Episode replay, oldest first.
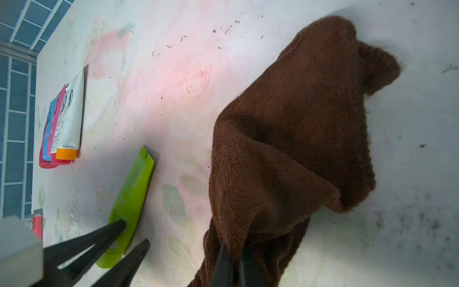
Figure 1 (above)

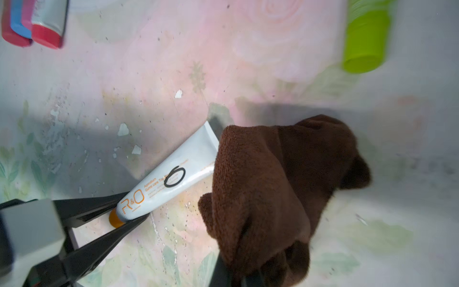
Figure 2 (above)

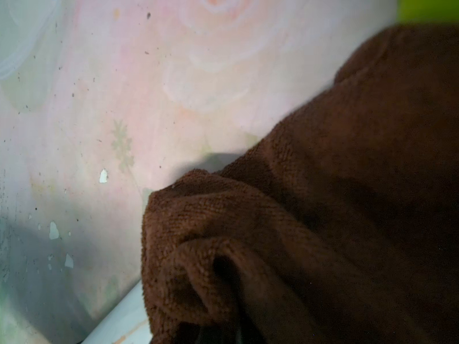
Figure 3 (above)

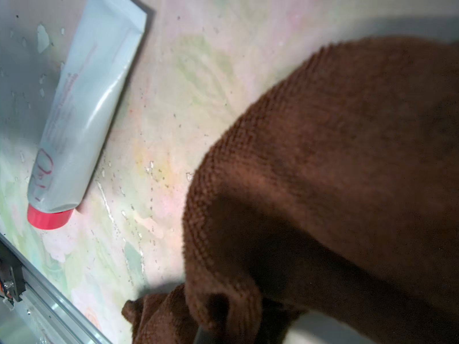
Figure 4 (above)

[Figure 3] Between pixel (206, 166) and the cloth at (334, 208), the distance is 0.064 metres.
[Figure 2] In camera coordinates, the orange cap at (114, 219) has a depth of 0.191 metres.
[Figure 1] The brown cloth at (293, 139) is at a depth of 0.106 metres.
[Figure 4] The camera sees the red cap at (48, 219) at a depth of 0.148 metres.
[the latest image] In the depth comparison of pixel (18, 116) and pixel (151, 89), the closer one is pixel (151, 89).
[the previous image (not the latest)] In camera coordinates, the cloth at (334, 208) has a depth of 0.080 metres.
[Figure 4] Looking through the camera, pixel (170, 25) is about 0.096 metres away.
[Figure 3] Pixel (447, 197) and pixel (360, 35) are 0.062 metres apart.
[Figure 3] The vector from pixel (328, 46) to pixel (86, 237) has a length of 0.210 metres.
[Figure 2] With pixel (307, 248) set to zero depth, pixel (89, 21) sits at 0.099 metres.
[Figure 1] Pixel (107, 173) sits 0.268 metres from the camera.
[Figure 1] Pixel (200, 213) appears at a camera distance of 0.165 metres.
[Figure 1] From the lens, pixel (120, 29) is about 0.270 metres away.
